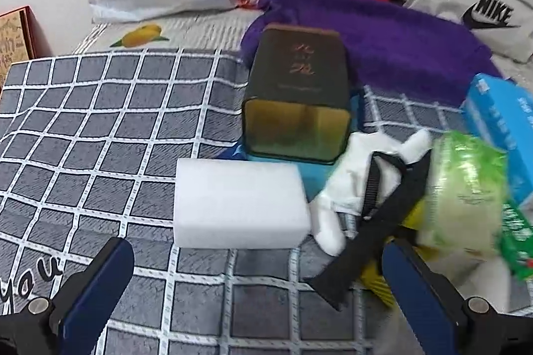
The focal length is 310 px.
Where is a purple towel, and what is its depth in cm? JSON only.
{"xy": [425, 56], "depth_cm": 36.4}
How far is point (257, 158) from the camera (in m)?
0.249
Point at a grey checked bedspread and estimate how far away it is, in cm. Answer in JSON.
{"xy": [217, 352], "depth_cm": 14.9}
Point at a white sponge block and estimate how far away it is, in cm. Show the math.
Location: (228, 204)
Endpoints: (174, 202), (307, 208)
Size in the image = sqrt((307 - 174)^2 + (208 - 202)^2) = 133 px
Real size ≈ 7.9 cm
Distance = focal length * real size / size in the image = 310 * 7.9 / 133 = 18.4 cm
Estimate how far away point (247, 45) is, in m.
0.295
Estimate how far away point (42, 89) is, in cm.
30.4
